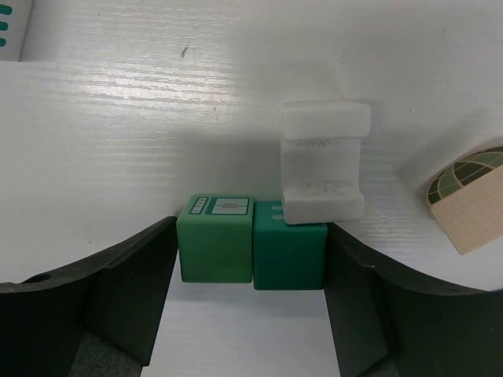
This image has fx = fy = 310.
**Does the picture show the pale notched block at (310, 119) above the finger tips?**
yes

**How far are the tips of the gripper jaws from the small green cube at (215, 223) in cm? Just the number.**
3

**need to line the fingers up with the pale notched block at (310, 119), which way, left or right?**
right

